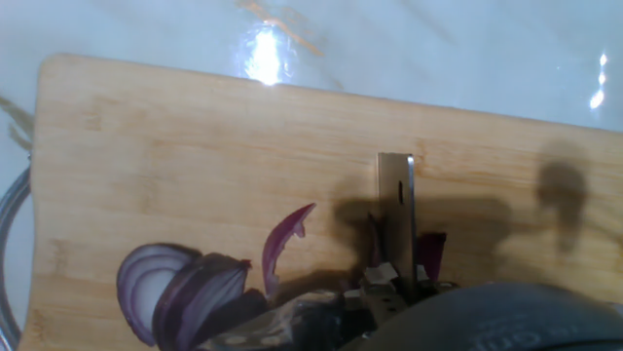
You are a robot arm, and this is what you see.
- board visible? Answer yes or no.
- yes
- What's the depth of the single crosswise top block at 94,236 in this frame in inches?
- I don't see any single crosswise top block in this image.
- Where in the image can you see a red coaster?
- I don't see a red coaster.
